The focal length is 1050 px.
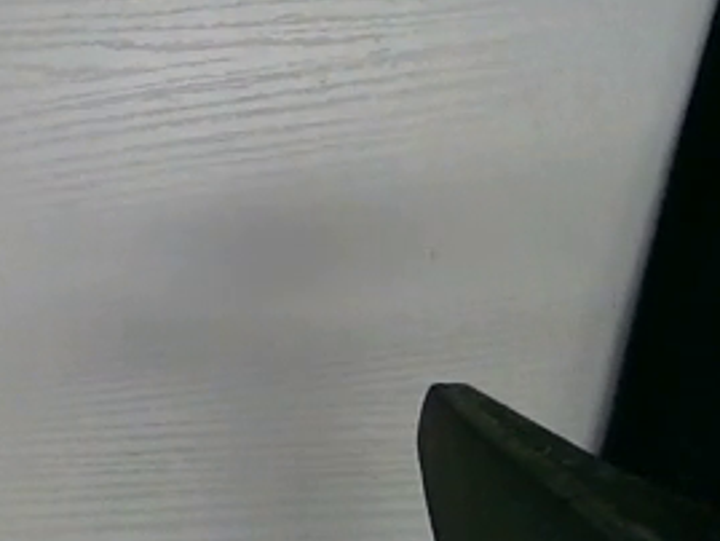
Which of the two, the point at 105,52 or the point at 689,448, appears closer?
the point at 105,52

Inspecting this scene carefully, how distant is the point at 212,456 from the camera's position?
295mm

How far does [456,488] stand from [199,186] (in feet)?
0.552

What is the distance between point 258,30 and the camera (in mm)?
284

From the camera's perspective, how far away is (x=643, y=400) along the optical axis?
30.0 centimetres

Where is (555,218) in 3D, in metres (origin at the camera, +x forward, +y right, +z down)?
(0.296, 0.051, -0.014)

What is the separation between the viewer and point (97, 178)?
0.284 metres

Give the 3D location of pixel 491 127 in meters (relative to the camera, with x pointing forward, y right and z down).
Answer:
(0.292, 0.034, -0.038)

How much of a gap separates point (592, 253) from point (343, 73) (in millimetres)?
83

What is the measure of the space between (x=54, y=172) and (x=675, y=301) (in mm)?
171

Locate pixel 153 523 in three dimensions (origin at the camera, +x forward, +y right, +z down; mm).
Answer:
(295, -59, 73)

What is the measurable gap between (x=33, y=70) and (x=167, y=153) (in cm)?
4.4

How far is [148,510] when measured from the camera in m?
0.295

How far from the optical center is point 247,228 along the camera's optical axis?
0.948 ft

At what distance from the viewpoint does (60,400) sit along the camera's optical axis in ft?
0.948

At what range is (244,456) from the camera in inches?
11.64

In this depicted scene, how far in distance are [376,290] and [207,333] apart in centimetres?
4.8

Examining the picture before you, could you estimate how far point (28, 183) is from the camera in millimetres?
282

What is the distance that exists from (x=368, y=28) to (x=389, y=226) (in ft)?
0.175
